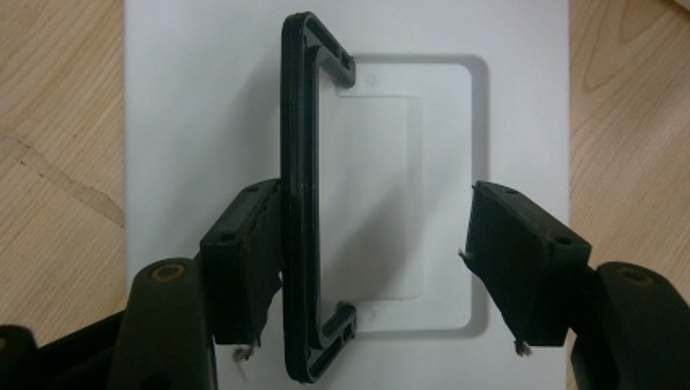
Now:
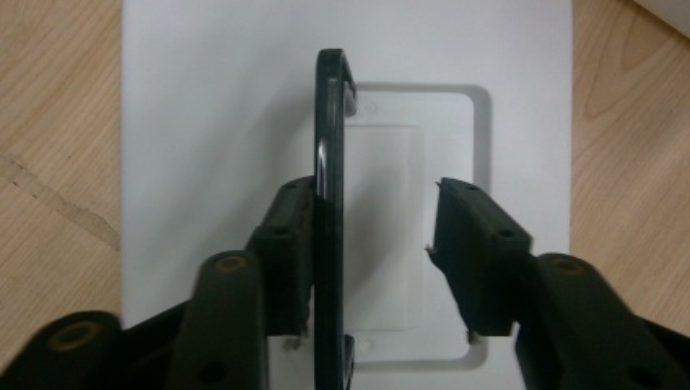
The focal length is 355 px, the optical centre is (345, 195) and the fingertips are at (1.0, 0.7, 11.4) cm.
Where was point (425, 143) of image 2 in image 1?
[423, 115]
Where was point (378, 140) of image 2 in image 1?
[377, 111]
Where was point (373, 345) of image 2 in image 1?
[375, 315]
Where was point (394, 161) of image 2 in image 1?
[394, 133]
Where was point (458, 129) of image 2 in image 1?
[456, 100]
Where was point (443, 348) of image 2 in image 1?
[446, 317]
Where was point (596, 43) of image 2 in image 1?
[593, 16]
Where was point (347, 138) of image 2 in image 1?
[345, 111]
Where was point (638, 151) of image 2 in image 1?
[638, 123]
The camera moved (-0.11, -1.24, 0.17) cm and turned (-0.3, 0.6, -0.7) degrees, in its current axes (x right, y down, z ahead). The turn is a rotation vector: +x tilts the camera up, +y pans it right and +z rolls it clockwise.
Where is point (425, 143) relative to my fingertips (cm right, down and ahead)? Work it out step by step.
In image 1: (423, 115)
Lens distortion: small
With the camera's turn undone = (423, 115) rotated by (0.3, -0.6, 0.7) degrees = (420, 114)
Shift in y = 114 − 143 = -29 px
Pixels from centre = 114 − 195 = -81 px
Depth = (focal length × move down − pixels from centre × move ahead) ÷ shift = (355 × (-1.24) − (-81) × 0.17) ÷ (-29) = (-440.2 − (-13.77)) ÷ (-29) = -426.43 ÷ (-29) = 14.7 cm
Right of the camera = (x − centre x) × depth ÷ focal length = (425 − 345) × 14.7 ÷ 355 = 3.3 cm
Down from the camera = (y − centre y) × depth ÷ focal length = (143 − 195) × 14.7 ÷ 355 = -2.2 cm
Offset = (right, down, depth) − fingertips = (3.3, -2.2, 14.7) − (1.0, 0.7, 11.4) = (2.3, -2.9, 3.3) cm
Is that point where the fingertips would close? no
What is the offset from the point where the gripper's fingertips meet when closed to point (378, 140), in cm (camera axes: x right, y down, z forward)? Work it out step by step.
In image 1: (377, 111)
Lens distortion: small
With the camera's turn undone = (377, 111) rotated by (0.3, -0.6, 0.7) degrees = (374, 109)
Shift in y = 109 − 140 = -31 px
Pixels from centre = 109 − 195 = -86 px
Depth = (focal length × move down − pixels from centre × move ahead) ÷ shift = (355 × (-1.24) − (-86) × 0.17) ÷ (-31) = (-440.2 − (-14.62)) ÷ (-31) = -425.58 ÷ (-31) = 13.7 cm
Right of the camera = (x − centre x) × depth ÷ focal length = (378 − 345) × 13.7 ÷ 355 = 1.3 cm
Down from the camera = (y − centre y) × depth ÷ focal length = (140 − 195) × 13.7 ÷ 355 = -2.1 cm
Offset = (right, down, depth) − fingertips = (1.3, -2.1, 13.7) − (1.0, 0.7, 11.4) = (0.3, -2.8, 2.3) cm
Is that point where the fingertips would close? no
